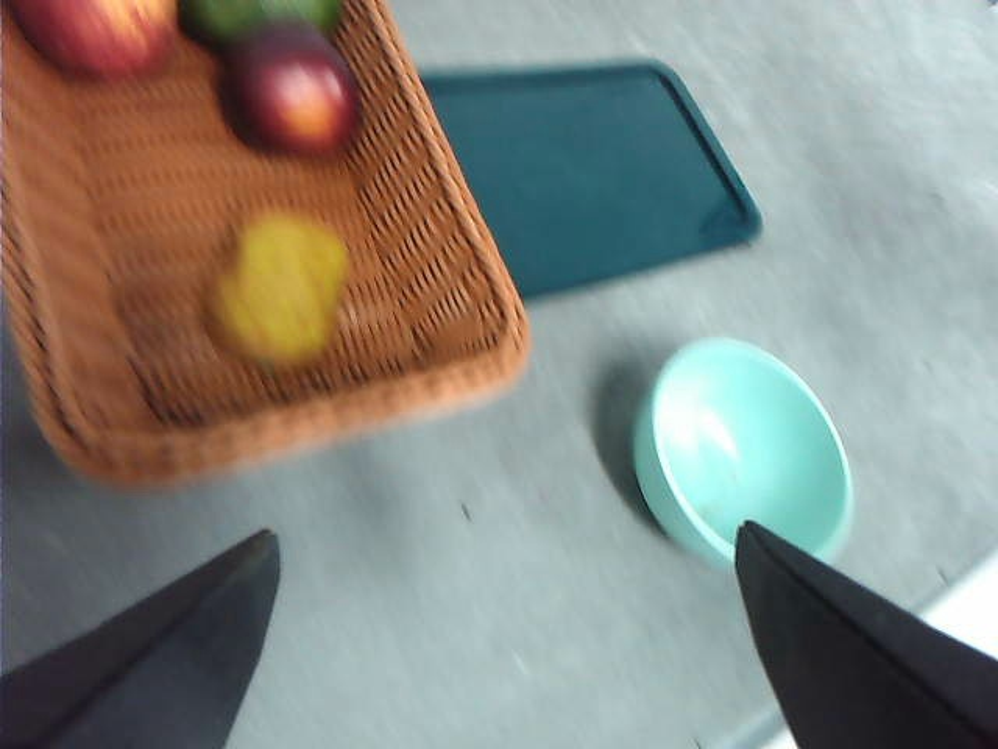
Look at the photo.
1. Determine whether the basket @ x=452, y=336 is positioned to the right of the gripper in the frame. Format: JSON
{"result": false}
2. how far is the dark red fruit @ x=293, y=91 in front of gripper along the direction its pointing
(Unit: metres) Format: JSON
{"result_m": 0.255}
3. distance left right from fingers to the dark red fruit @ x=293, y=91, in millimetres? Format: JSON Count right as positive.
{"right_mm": -103}
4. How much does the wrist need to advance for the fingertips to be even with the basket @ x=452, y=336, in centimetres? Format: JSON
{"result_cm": 22.8}
